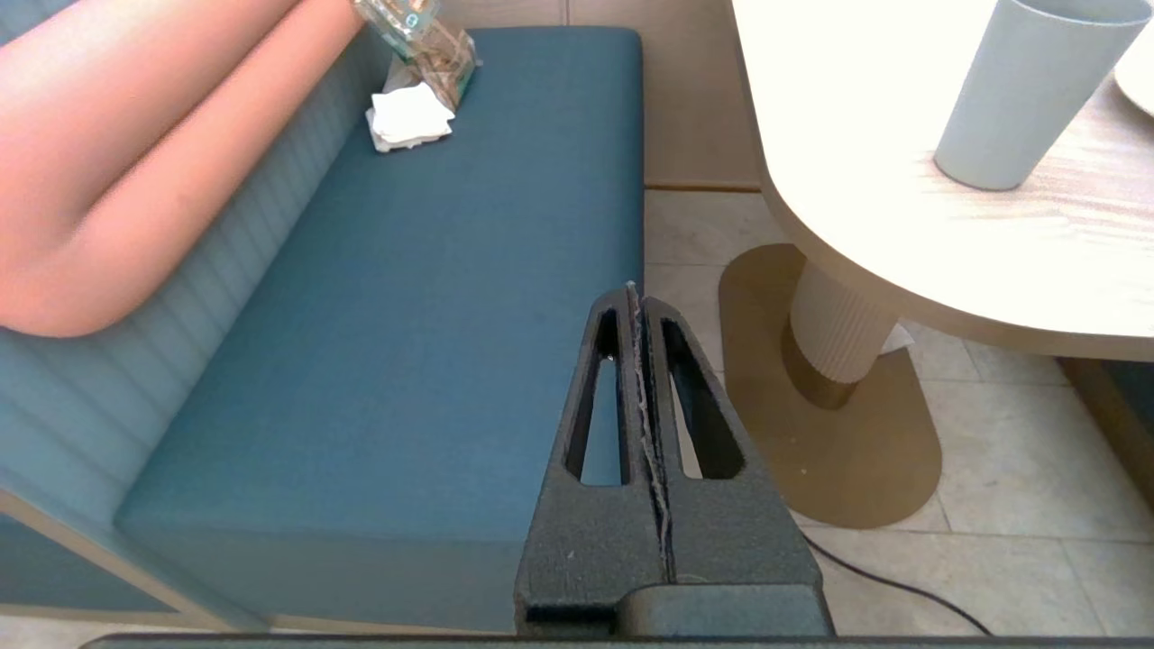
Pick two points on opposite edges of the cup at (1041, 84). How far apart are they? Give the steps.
Actual size ≈ 7.5 cm
Endpoints: (981, 38), (1078, 112)
Size in pixels = √((1078 - 981)² + (112 - 38)²) = 122 px
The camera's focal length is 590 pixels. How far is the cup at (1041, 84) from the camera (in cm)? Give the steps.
Distance from the camera = focal length · actual size / size in pixels = 590 · 7.5 / 122 = 36.3 cm
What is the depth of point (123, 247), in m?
0.546
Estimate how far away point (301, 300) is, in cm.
78.0
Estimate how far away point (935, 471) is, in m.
1.050
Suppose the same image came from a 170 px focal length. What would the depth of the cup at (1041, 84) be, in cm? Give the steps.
Distance from the camera = focal length · actual size / size in pixels = 170 · 7.5 / 122 = 10.5 cm
